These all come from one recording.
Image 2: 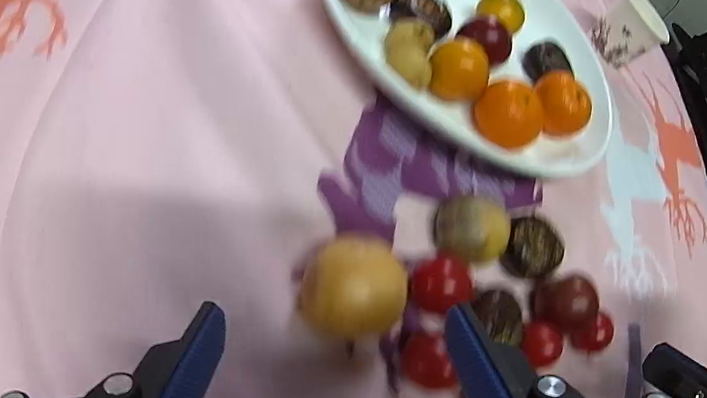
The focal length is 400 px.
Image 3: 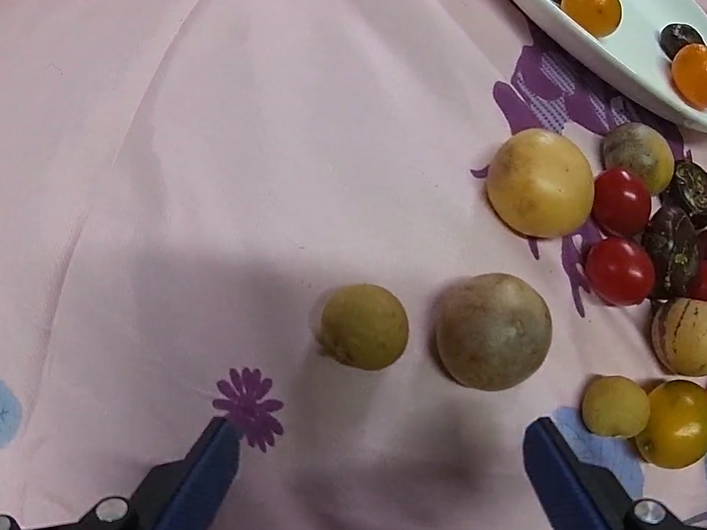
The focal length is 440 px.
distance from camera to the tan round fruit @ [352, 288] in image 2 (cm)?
The photo places the tan round fruit @ [352, 288] in image 2 at a depth of 15.4 centimetres.

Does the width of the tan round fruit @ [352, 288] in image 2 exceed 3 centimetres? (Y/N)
Y.

